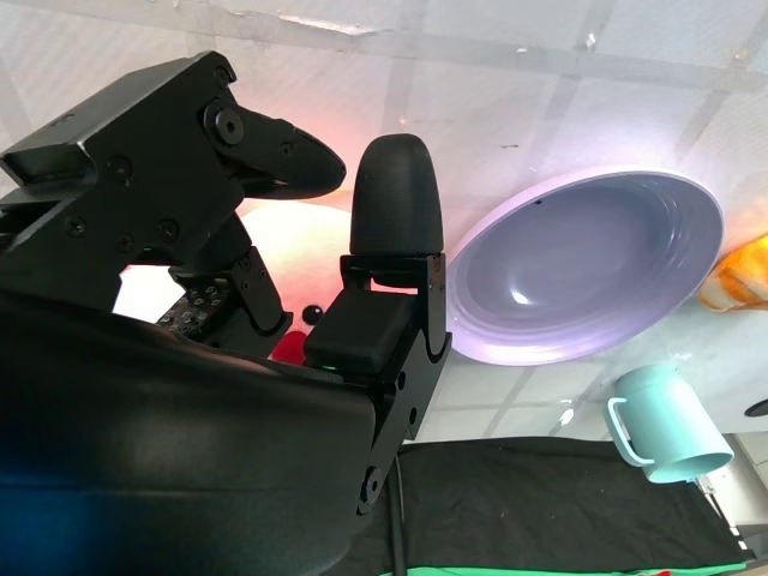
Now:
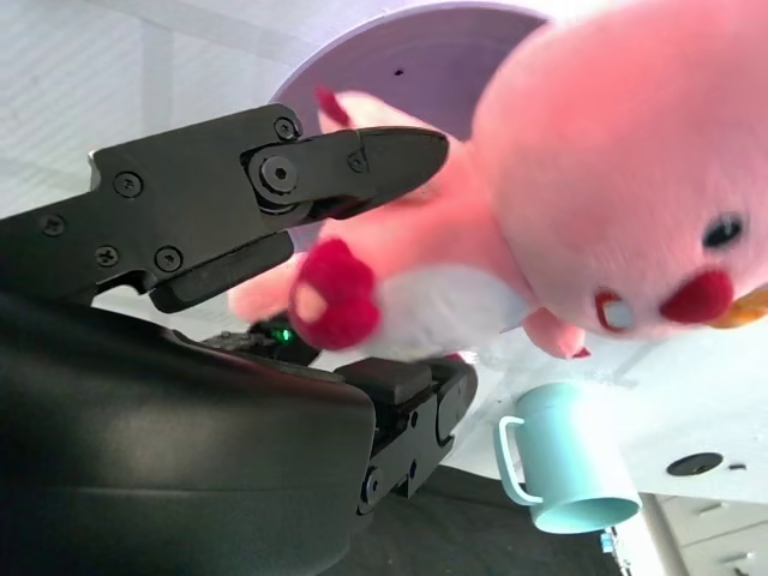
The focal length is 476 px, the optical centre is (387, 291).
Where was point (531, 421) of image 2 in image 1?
[632, 399]
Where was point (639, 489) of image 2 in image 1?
[721, 432]
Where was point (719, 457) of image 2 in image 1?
out of view
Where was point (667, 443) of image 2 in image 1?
[744, 393]
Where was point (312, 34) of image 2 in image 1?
[480, 186]
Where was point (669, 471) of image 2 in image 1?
[746, 414]
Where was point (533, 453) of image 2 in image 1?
[638, 424]
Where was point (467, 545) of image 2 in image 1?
[565, 493]
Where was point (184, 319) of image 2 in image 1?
hidden
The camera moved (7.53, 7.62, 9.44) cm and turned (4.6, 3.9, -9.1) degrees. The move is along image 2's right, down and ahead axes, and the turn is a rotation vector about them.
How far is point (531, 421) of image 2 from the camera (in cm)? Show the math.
Same point in image 1: (632, 399)
Lens distortion: small
Corrected for the turn = (632, 399) rotated by (-4.6, -3.9, 9.1) degrees = (575, 471)
Disparity in y = 471 - 421 = 50 px
Pixels from centre = 471 - 291 = 180 px
Depth = (focal length * move down - pixels from centre * move ahead) / disparity = (476 * 7.62 - 180 * 9.44) / 50 = (3627.12 - 1699.2) / 50 = 1927.92 / 50 = 38.6 cm
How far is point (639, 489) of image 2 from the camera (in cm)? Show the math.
Same point in image 1: (721, 432)
Lens distortion: small
Corrected for the turn = (721, 432) rotated by (-4.6, -3.9, 9.1) degrees = (656, 516)
Disparity in y = 516 - 489 = 27 px
Pixels from centre = 516 - 291 = 225 px
Depth = (focal length * move down - pixels from centre * move ahead) / disparity = (476 * 7.62 - 225 * 9.44) / 27 = (3627.12 - 2124) / 27 = 1503.12 / 27 = 55.7 cm
